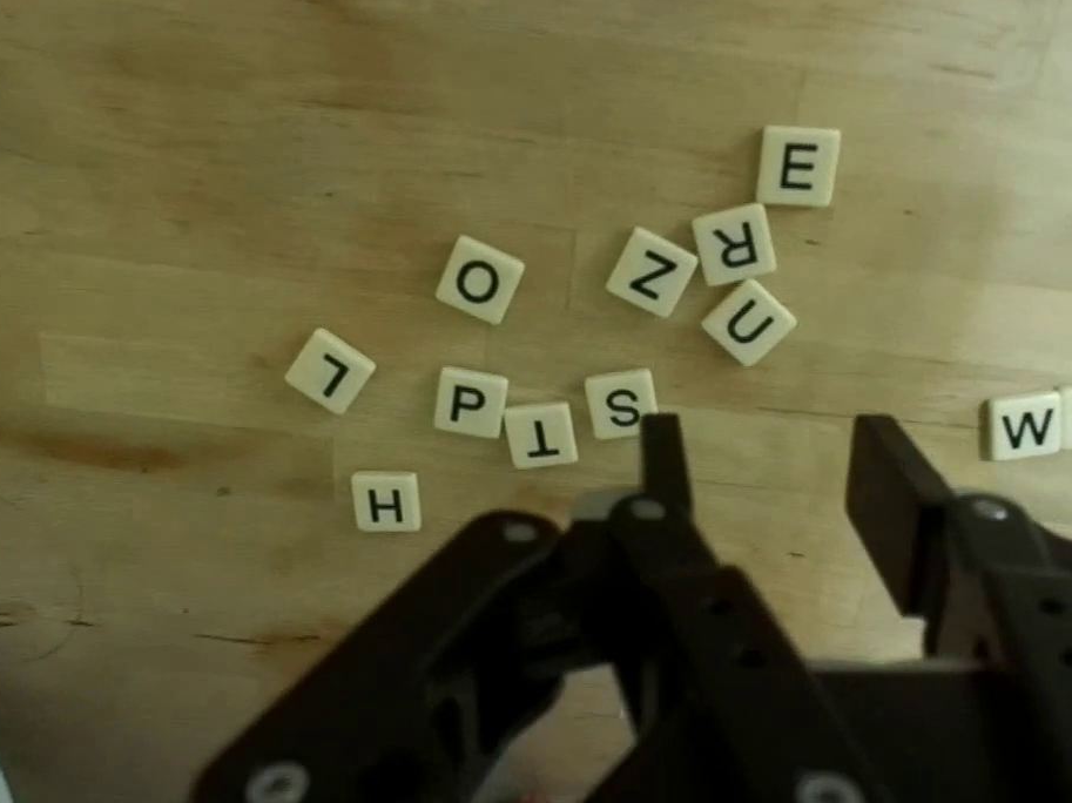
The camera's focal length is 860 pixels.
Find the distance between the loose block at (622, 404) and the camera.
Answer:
24.1cm.
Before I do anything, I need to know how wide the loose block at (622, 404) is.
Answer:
1.9cm.
